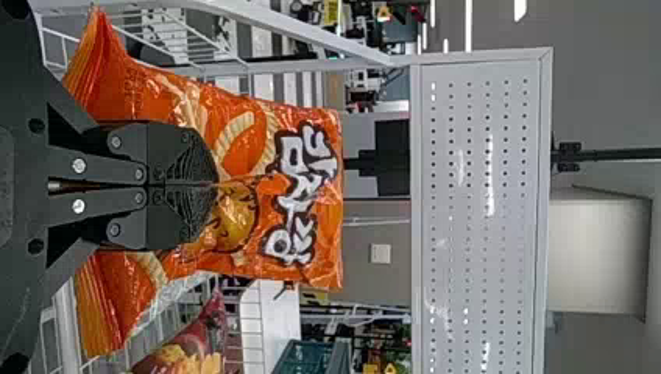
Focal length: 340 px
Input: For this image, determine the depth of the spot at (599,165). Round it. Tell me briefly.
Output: 7 ft or so.
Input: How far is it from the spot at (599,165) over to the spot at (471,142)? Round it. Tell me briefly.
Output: Around 8 ft.
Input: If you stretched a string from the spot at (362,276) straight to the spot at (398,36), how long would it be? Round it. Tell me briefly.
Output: roughly 19 ft
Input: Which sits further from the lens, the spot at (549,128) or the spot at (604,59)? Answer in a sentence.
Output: The spot at (604,59) is further away.
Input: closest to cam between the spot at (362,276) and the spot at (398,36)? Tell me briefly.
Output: The spot at (362,276), it seems.
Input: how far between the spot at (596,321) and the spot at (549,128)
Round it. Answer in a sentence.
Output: I get 8 ft.
